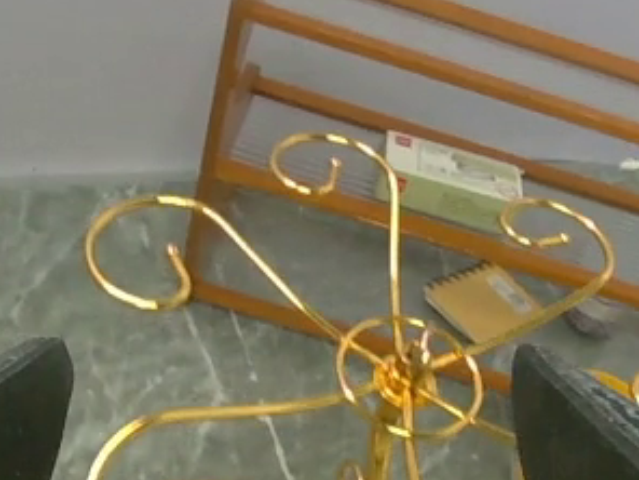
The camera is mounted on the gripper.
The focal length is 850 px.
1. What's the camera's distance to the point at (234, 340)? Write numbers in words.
Seven hundred twenty-five millimetres.
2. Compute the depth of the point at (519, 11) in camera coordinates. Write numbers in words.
Eight hundred seventy-nine millimetres.
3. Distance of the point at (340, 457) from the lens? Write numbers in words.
Six hundred sixty-five millimetres.
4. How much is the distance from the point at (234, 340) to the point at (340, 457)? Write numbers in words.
One hundred thirty-seven millimetres.
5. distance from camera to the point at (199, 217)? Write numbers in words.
Seven hundred ten millimetres.
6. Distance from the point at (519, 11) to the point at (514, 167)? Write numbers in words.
Two hundred seventy-one millimetres.
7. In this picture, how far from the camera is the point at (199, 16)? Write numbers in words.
Seven hundred sixty-four millimetres.
